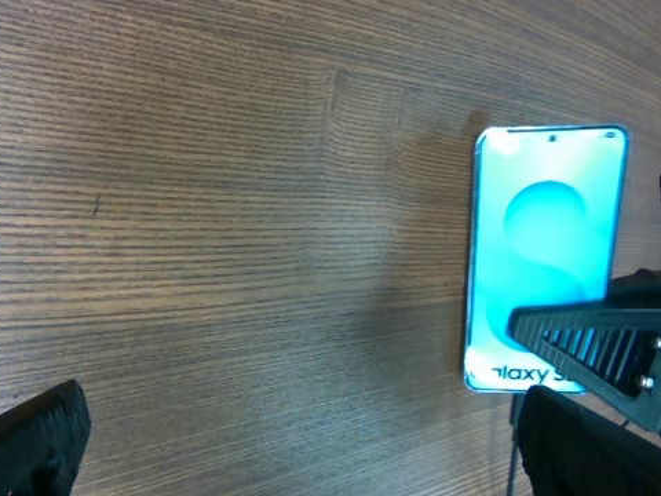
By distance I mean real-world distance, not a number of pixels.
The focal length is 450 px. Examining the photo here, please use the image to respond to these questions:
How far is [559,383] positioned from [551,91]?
165 millimetres

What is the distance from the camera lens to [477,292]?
243mm

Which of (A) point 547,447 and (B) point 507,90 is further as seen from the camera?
(B) point 507,90

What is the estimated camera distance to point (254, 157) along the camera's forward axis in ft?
0.546

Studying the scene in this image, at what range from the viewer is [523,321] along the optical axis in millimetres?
234

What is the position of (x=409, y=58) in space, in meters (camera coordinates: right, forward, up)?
(0.034, 0.196, 0.082)

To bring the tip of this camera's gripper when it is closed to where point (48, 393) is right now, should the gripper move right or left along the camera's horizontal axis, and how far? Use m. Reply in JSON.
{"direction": "left", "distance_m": 0.048}

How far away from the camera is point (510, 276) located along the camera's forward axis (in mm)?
235

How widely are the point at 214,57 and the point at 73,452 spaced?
124 millimetres

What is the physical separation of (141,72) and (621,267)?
36.7 centimetres

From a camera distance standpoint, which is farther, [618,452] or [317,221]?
[317,221]

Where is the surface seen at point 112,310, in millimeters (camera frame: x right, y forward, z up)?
(-75, 150, -22)

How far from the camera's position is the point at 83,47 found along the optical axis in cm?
12.9

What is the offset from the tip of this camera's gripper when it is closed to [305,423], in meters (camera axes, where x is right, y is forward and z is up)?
(-0.007, 0.116, -0.049)

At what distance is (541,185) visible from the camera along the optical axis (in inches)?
8.61

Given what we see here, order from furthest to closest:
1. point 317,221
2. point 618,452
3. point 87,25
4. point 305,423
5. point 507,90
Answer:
point 507,90 > point 305,423 > point 317,221 > point 87,25 > point 618,452

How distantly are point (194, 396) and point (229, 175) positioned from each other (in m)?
0.088

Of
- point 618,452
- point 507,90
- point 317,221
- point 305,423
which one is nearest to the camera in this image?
point 618,452

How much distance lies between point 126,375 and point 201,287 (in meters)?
0.041

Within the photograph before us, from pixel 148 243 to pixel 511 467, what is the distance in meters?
0.306

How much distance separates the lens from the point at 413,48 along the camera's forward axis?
19.6 centimetres

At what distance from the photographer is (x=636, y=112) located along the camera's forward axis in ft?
1.029

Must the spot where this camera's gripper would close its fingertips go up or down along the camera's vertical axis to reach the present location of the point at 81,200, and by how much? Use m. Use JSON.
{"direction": "up", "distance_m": 0.049}

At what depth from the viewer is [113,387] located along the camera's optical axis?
15.6cm

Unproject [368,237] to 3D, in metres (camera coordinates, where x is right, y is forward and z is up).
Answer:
(0.017, 0.206, 0.005)

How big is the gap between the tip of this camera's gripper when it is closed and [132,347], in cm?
9.0

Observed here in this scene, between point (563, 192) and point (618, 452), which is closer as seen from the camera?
point (618, 452)
